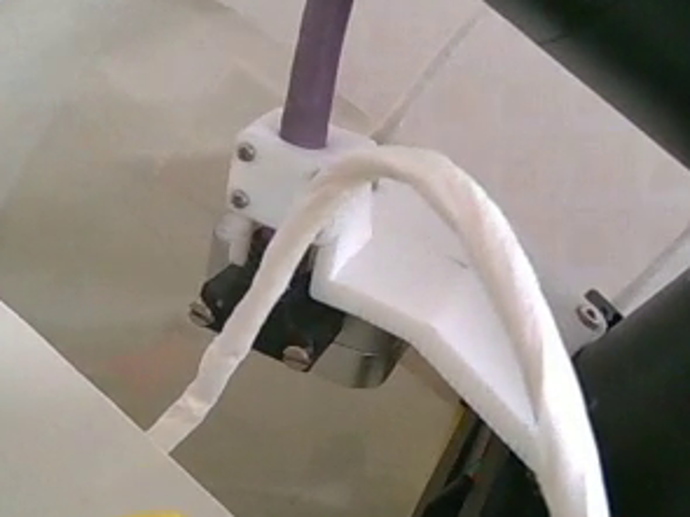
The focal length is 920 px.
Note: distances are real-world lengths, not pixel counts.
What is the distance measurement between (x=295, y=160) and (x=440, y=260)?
38mm

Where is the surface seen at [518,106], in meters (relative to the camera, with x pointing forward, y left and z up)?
(0.601, -0.114, 0.100)

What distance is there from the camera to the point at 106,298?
25.2 cm

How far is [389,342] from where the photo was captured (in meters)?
0.170

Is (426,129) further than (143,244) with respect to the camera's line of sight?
Yes

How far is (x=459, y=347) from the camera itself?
0.153 m

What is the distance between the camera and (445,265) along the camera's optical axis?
0.171m

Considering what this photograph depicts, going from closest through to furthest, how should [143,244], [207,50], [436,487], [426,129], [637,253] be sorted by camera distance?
[436,487] → [207,50] → [143,244] → [637,253] → [426,129]

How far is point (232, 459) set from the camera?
0.279 m

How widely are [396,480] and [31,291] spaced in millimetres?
114

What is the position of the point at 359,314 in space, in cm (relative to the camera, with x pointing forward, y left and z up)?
(15.9, -0.3, -1.0)

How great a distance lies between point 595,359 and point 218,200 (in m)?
0.113

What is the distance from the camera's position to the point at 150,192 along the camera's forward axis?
234 millimetres

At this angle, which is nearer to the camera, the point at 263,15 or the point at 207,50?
the point at 207,50

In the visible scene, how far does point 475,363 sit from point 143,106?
10.9 centimetres

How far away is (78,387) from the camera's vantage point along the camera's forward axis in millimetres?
125

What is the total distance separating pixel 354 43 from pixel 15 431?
54.3cm

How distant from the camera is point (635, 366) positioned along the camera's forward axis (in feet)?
0.505

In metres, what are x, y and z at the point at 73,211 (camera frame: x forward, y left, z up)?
(0.232, 0.068, 0.012)

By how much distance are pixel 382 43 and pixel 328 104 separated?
19.76 inches

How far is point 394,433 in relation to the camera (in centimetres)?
25.8

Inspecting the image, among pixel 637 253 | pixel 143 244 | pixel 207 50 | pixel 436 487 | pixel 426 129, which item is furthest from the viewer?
pixel 426 129

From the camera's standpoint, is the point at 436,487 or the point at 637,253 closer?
the point at 436,487
